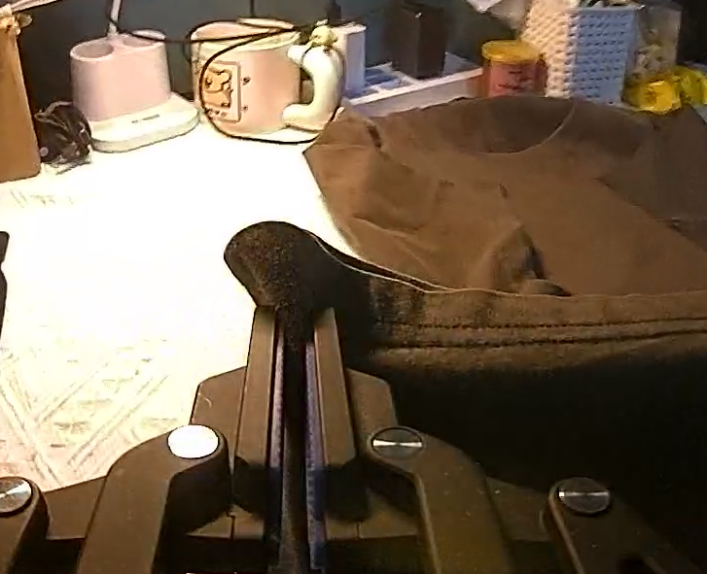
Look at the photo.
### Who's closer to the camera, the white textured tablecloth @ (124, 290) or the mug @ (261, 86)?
white textured tablecloth

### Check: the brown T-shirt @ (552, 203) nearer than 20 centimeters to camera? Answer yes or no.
No

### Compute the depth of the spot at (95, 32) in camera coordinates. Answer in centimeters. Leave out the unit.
46.5

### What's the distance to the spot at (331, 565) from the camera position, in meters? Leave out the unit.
0.073

